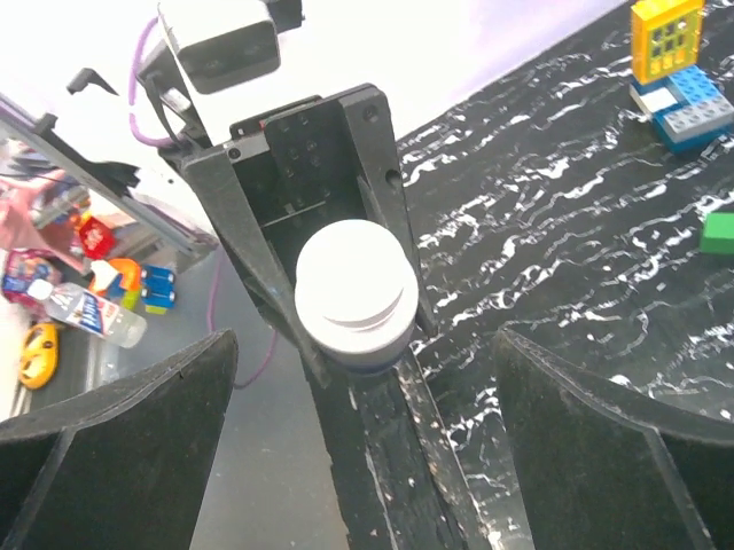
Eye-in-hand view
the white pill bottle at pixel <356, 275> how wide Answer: That'd be about 49 mm.
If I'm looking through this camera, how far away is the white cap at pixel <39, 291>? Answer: It's about 734 mm away.
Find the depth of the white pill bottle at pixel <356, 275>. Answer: Its depth is about 162 mm.
